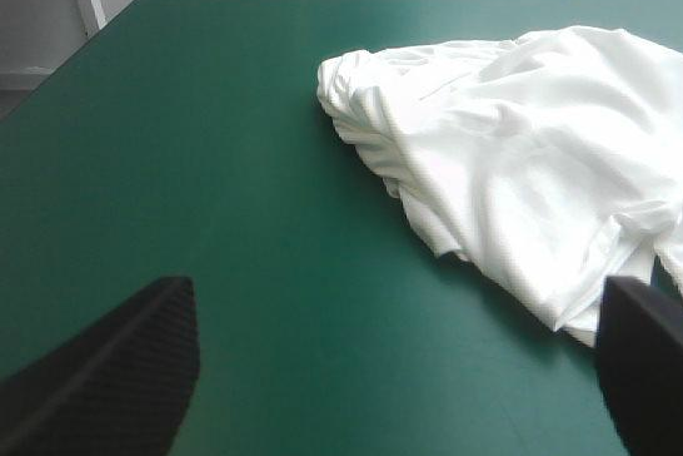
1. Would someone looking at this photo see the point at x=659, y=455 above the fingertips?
no
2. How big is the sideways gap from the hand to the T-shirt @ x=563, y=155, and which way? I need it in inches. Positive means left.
-4.1
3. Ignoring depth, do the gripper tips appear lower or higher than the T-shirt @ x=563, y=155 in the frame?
lower
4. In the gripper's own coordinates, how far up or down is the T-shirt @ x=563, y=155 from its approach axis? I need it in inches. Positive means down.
2.5
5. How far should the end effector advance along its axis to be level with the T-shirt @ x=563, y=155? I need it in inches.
9.9
